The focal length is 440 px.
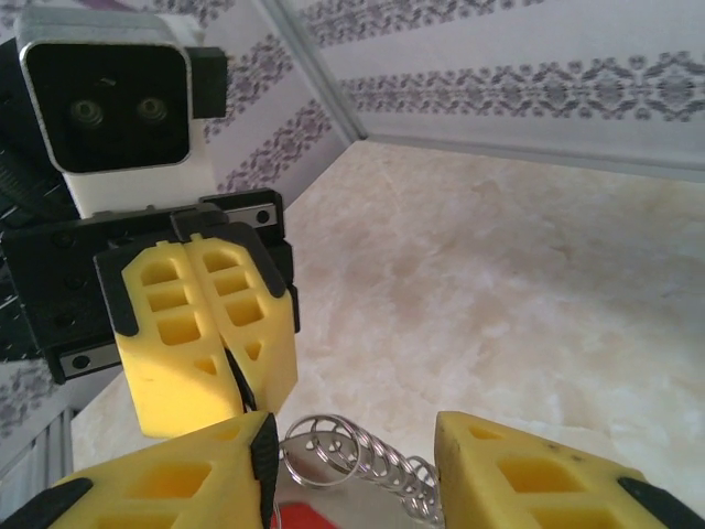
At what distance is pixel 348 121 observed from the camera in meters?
0.858

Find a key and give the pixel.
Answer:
(314, 519)

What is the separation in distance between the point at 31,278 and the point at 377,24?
60.2 centimetres

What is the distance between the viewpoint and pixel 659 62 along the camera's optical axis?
1.252 ft

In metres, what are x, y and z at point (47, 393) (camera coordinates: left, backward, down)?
(0.511, -0.718, 0.209)

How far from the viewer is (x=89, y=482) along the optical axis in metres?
0.063

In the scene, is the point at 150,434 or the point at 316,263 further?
the point at 316,263

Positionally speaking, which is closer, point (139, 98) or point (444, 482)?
point (444, 482)

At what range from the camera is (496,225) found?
49.5cm

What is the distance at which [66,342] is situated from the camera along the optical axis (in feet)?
0.514

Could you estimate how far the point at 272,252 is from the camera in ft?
0.624

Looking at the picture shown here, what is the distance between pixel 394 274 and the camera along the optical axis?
0.531 meters

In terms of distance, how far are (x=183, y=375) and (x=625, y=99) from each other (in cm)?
49.1

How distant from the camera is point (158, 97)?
13.4cm

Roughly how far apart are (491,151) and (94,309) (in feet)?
1.849

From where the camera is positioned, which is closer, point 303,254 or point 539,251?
point 539,251

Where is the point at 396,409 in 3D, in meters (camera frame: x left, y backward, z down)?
(-0.040, -0.405, 0.131)

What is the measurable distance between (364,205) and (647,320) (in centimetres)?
42.0
